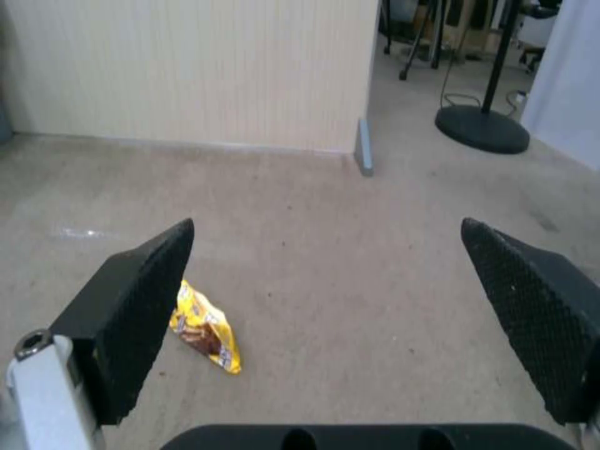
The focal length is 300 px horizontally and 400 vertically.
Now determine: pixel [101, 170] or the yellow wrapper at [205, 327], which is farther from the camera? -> pixel [101, 170]
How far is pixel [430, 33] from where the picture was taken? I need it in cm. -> 280.2
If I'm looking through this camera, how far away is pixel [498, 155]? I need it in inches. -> 51.2
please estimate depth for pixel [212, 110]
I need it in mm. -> 1127
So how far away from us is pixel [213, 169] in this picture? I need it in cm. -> 104.1
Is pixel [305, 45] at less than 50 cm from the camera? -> no
